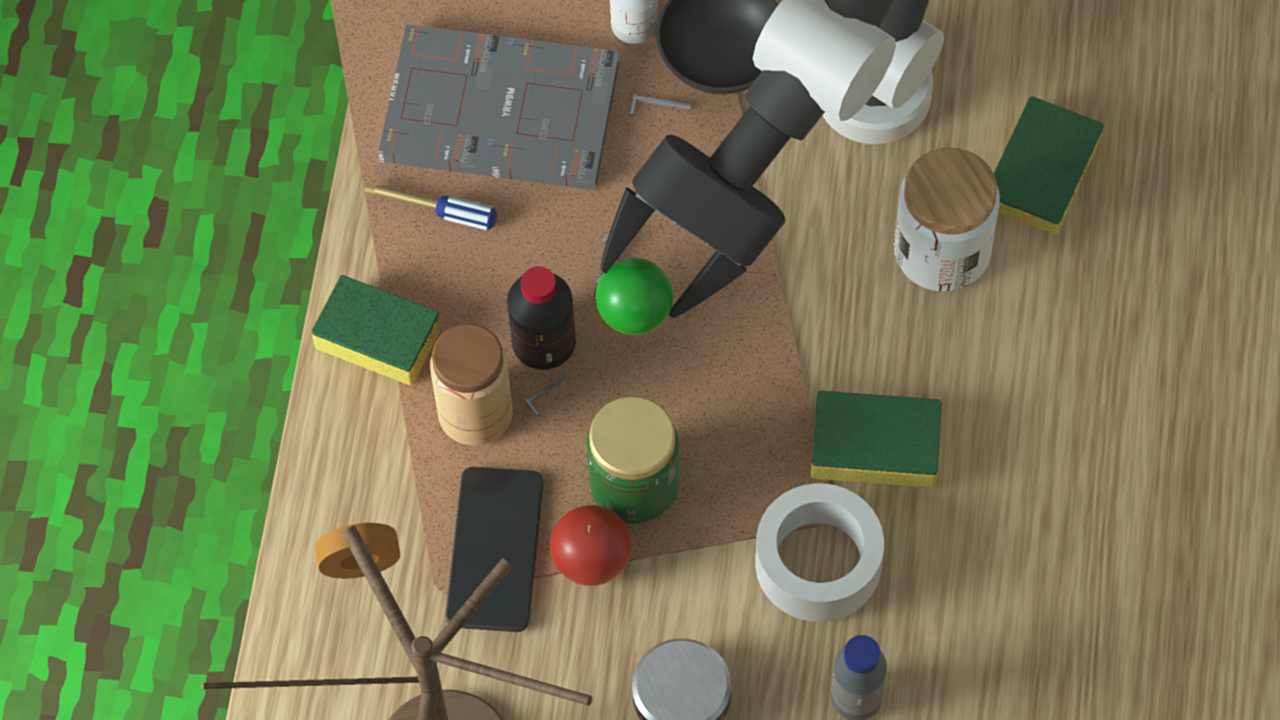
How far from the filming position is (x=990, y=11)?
3.225 m

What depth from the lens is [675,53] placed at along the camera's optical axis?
319.3 cm

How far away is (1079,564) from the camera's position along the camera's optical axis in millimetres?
2981

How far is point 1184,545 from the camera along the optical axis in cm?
298.7

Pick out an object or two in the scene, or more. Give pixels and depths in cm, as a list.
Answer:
- can (681, 682): 290.2 cm
- book (499, 107): 316.4 cm

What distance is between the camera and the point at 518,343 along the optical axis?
3.037 m

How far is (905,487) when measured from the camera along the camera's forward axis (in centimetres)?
301.5

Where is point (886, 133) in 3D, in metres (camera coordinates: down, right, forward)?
(-0.210, 0.228, 3.144)

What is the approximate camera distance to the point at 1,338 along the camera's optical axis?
4041 millimetres

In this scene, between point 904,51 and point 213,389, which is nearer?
point 904,51

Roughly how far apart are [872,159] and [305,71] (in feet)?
4.012

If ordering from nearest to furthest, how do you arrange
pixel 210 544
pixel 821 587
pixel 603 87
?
1. pixel 821 587
2. pixel 603 87
3. pixel 210 544

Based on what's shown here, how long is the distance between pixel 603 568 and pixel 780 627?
16.6cm

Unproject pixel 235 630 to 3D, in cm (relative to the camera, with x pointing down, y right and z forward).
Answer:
(30.9, -46.2, 387.6)

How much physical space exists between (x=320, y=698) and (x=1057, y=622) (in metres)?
0.644

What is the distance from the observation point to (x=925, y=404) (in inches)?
118.43

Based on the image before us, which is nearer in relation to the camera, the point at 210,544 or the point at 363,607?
the point at 363,607

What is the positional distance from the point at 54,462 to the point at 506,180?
1.033 meters
